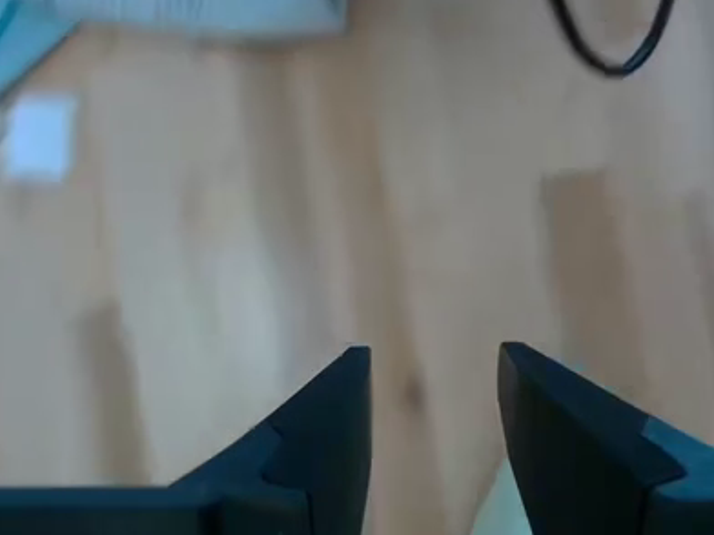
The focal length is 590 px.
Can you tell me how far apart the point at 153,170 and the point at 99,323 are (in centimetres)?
10.0

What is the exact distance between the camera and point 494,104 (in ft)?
1.176

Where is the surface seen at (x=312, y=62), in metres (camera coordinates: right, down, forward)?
(-0.027, -0.127, 0.365)

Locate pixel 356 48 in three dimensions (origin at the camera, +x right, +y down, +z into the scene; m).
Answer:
(0.000, -0.135, 0.364)

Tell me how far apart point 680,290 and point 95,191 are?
364 mm

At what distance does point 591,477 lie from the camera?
0.235 feet

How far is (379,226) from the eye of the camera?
0.361 meters

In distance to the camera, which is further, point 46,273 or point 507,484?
point 46,273

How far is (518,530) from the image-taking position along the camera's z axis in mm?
345

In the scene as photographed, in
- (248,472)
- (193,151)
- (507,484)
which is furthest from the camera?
(193,151)

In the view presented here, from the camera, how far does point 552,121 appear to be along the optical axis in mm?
356

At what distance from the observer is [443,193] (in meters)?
0.359

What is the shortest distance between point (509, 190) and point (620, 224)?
0.232 feet

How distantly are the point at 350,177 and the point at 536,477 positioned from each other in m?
0.291

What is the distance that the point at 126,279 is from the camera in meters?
0.368

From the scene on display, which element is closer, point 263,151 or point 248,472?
point 248,472

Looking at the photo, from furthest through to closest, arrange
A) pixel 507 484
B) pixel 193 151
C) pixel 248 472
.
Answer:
pixel 193 151 > pixel 507 484 > pixel 248 472

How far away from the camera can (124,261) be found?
36.8cm

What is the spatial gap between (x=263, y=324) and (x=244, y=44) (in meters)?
0.174

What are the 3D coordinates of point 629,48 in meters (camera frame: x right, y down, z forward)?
(0.167, -0.135, 0.355)

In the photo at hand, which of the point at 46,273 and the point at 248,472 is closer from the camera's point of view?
the point at 248,472

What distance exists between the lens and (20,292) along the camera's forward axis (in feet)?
1.217

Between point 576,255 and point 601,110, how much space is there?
91 millimetres
